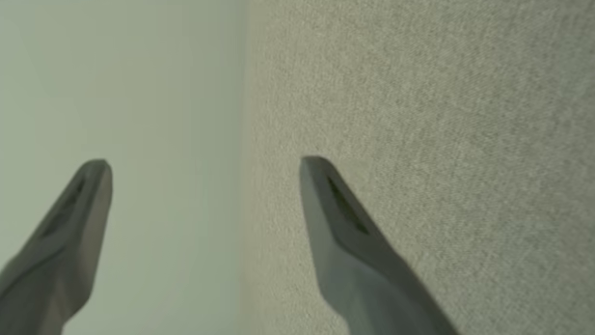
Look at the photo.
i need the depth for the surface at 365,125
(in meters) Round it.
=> 0.23
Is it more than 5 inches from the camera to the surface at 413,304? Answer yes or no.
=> No
